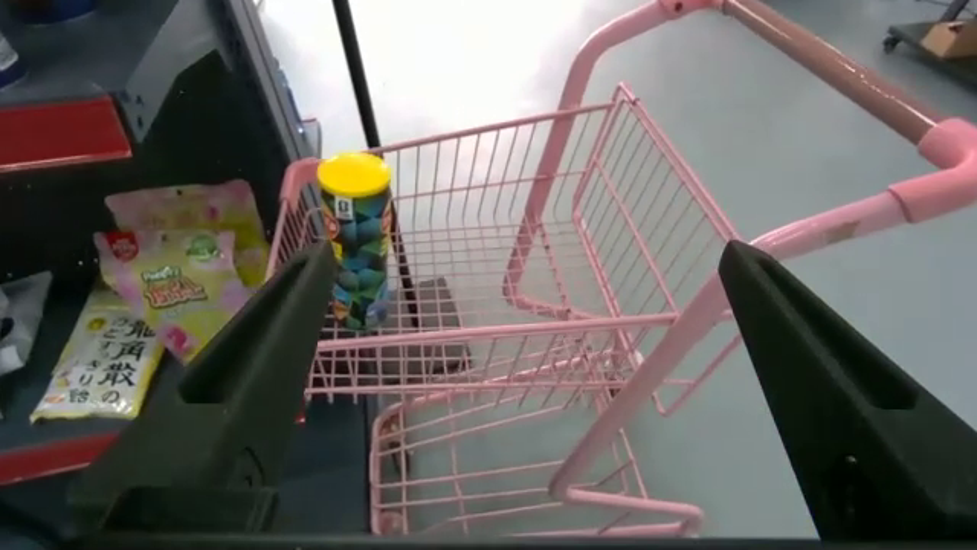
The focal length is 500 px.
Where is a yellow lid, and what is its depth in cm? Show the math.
Pixel: (354, 173)
Opposite edges: (318, 175), (390, 175)
Size in the image = 390 - 318 = 72 px
Real size ≈ 6.6 cm
Depth = focal length · real size / size in the image = 500 · 6.6 / 72 = 45.8 cm
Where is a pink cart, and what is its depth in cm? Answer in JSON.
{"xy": [521, 434], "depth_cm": 111.2}
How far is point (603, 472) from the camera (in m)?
1.035
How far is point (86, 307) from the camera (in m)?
0.738
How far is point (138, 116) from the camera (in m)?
0.370
